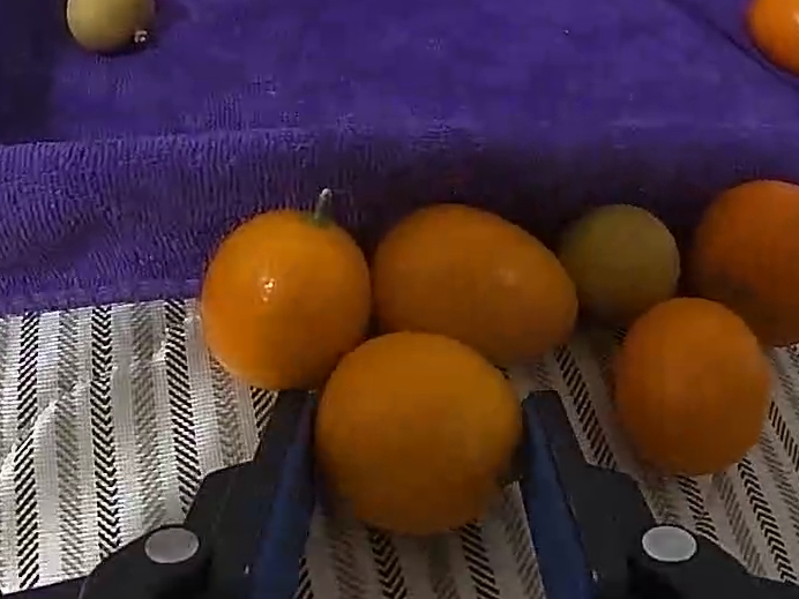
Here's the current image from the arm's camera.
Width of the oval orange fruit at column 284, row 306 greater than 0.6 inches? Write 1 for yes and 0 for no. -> 1
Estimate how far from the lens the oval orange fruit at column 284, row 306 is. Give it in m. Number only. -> 0.114
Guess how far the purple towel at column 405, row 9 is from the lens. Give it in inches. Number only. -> 8.4
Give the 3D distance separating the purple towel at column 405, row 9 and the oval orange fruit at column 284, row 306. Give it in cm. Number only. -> 12.9
